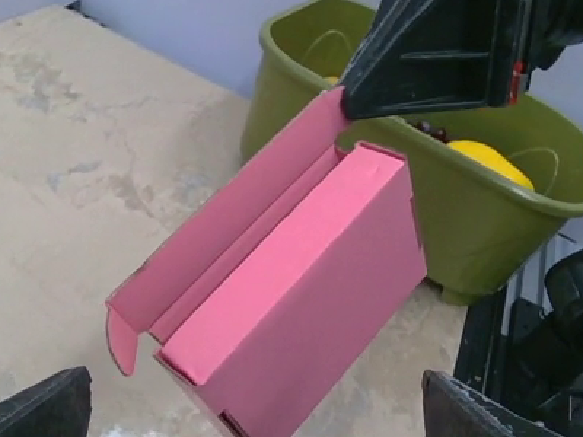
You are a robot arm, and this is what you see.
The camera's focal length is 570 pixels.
<question>What's the straight-line gap from fingertip to the pink paper box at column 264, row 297 (millimeters)?</question>
<answer>About 67 mm.</answer>
